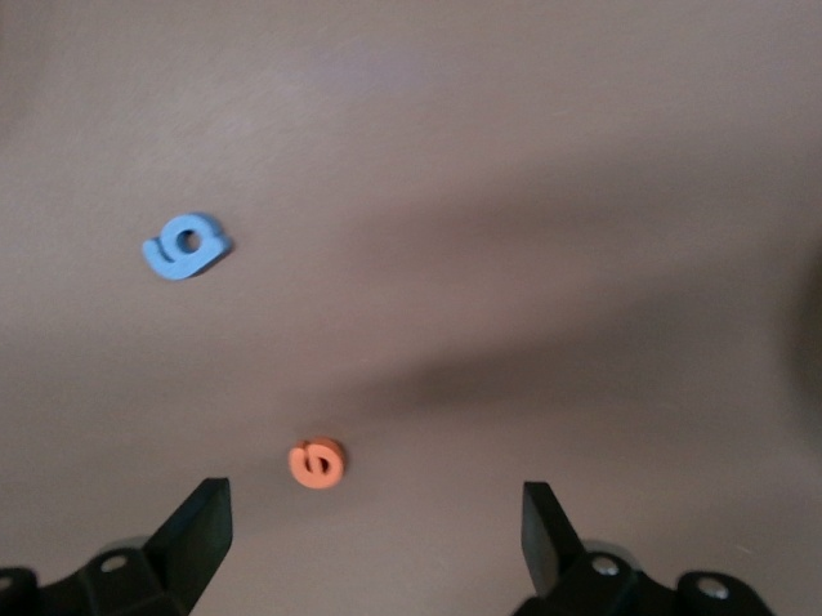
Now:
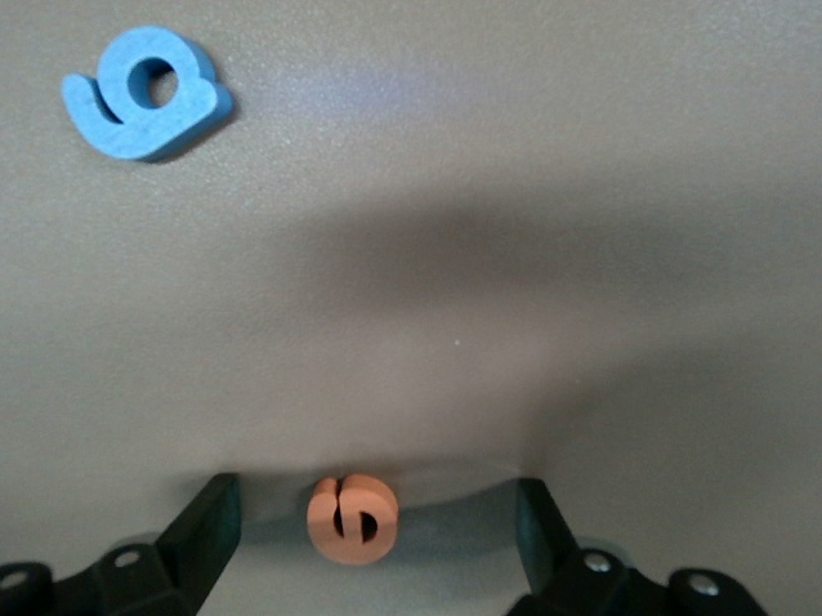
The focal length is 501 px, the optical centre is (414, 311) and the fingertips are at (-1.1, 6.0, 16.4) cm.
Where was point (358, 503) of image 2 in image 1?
[317, 453]
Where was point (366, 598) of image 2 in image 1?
[331, 509]
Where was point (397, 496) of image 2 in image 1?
[341, 446]
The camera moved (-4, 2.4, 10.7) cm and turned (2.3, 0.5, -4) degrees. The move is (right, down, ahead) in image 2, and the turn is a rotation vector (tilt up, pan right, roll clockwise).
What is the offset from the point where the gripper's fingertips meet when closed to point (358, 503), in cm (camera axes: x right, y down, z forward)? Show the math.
Same point in image 1: (317, 453)
Lens distortion: small
Without the rotation = (317, 453) rotated by (-2.3, -0.5, 4) degrees = (301, 468)
Parallax in x = 301 - 358 = -57 px
Pixels from centre = 301 - 414 = -113 px
Depth = (focal length · move right - pixels from centre · move ahead) / parallax = (501 · (-4) - (-113) · 10.7) / (-57) = (-2004 - (-1209.1)) / (-57) = -794.9 / (-57) = 13.9 cm
Right of the camera = (x - centre x) · depth / focal length = (358 - 414) · 13.9 / 501 = -1.6 cm
Down from the camera = (y - centre y) · depth / focal length = (503 - 311) · 13.9 / 501 = 5.3 cm
From the fingertips = (right, down, depth) - fingertips = (-1.6, 5.3, 13.9) - (-1.1, 6.0, 16.4) = (-0.5, -0.7, -2.5) cm
Is that point where the fingertips would close? yes
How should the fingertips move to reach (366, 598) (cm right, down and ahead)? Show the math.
Same point in image 1: (331, 509)
Lens distortion: small
Without the rotation = (331, 509) rotated by (-2.3, -0.5, 4) degrees = (310, 526)
Parallax in y = 526 - 598 = -72 px
Pixels from centre = 526 - 311 = 215 px
Depth = (focal length · move down - pixels from centre · move ahead) / parallax = (501 · 2.4 - 215 · 10.7) / (-72) = (1202.4 - 2300.5) / (-72) = -1098.1 / (-72) = 15.3 cm
Right of the camera = (x - centre x) · depth / focal length = (366 - 414) · 15.3 / 501 = -1.5 cm
Down from the camera = (y - centre y) · depth / focal length = (598 - 311) · 15.3 / 501 = 8.8 cm
From the fingertips = (right, down, depth) - fingertips = (-1.5, 8.8, 15.3) - (-1.1, 6.0, 16.4) = (-0.4, 2.8, -1.1) cm
Is that point where the fingertips would close? no
